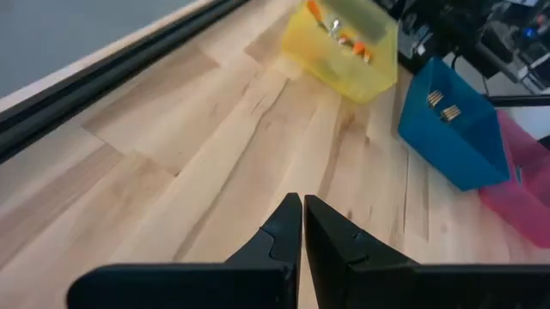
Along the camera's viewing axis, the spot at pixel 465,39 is five hundred sixty-five millimetres out.
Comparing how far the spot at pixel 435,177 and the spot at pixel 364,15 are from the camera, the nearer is the spot at pixel 435,177.
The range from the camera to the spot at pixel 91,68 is two hundred forty-two millimetres.
